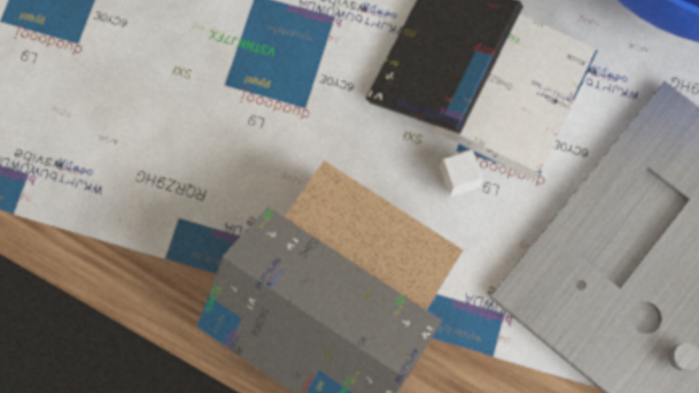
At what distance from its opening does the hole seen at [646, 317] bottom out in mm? 7
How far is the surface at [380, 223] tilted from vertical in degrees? 90
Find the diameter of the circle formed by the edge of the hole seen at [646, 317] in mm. 20
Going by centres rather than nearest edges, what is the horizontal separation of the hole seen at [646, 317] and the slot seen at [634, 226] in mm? 56
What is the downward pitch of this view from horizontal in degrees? 79
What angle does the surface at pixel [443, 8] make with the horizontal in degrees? 25
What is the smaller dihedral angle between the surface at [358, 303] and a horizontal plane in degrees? 36
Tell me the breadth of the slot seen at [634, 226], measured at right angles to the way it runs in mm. 33
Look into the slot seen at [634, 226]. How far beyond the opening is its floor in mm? 7
